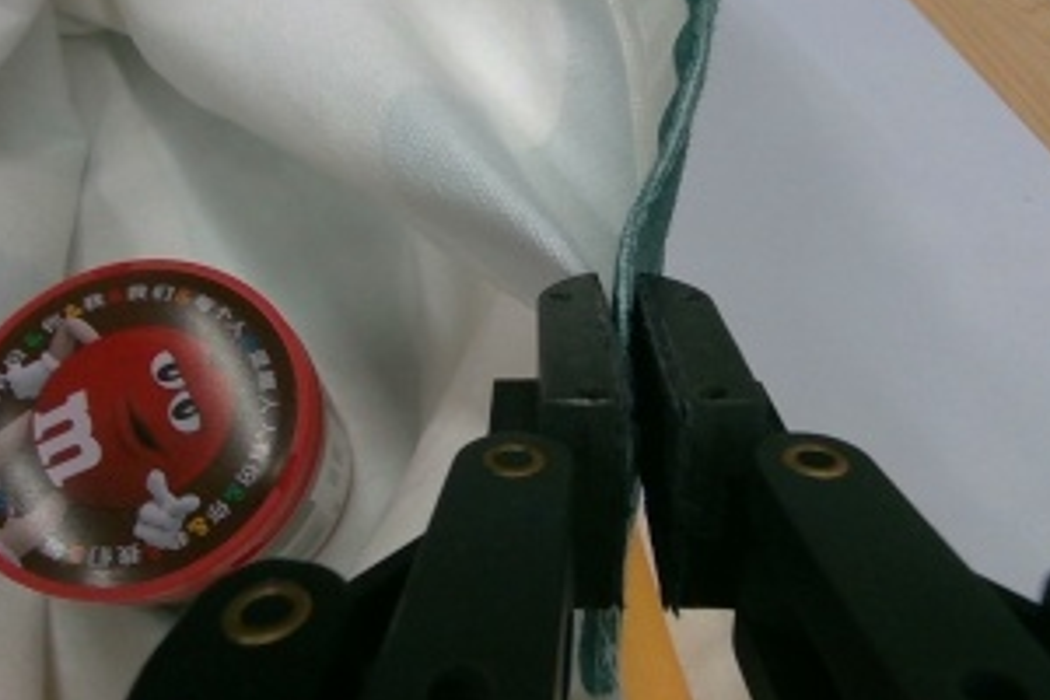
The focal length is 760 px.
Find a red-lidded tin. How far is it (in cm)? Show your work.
Pixel: (148, 456)
Edges: (147, 260), (147, 600)
Size in the image = 600 - 260 = 340 px
Physical size ≈ 6.3 cm
Depth = focal length × physical size / size in the image = 760 × 6.3 / 340 = 14.1 cm
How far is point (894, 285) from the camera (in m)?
0.258
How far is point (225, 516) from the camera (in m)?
0.134
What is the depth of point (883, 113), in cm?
28.6
